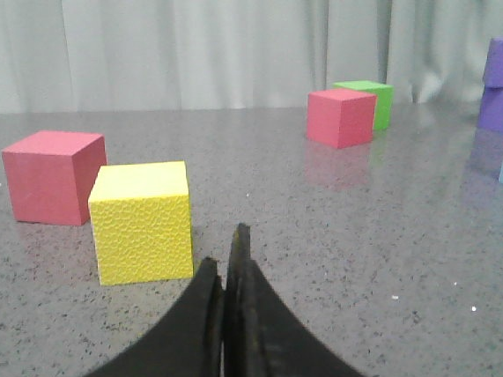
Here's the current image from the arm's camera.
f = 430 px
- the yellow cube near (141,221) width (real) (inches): 2
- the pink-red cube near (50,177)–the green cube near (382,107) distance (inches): 18
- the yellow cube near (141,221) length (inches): 3
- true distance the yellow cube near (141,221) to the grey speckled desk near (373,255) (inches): 7
